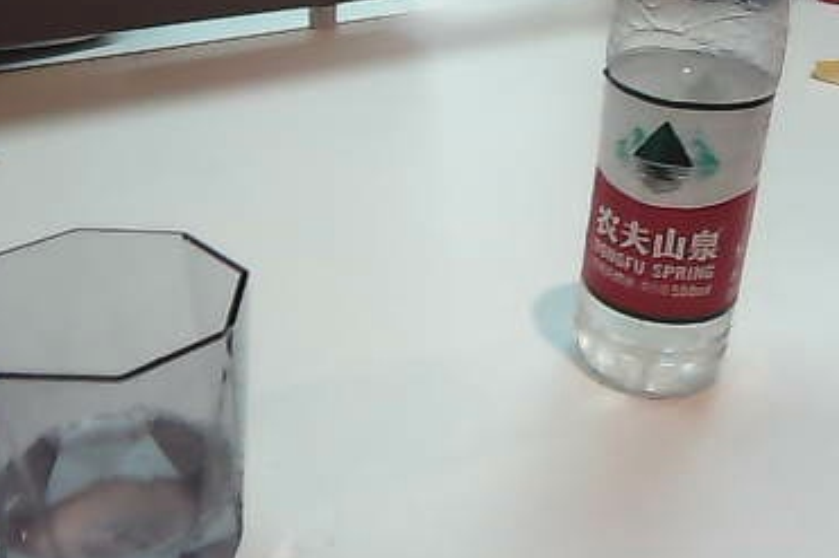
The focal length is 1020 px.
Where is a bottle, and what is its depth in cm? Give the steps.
Pixel: (702, 16)
Edges: (606, 75), (770, 107)
Size in the image = sqrt((770 - 606)**2 + (107 - 75)**2) = 167 px
Actual size ~ 5.9 cm
Distance from the camera = focal length * actual size / size in the image = 1020 * 5.9 / 167 = 36.0 cm
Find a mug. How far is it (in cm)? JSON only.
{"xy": [78, 351], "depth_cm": 31.1}
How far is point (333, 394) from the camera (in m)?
0.41
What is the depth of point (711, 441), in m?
0.39
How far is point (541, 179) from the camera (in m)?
0.60
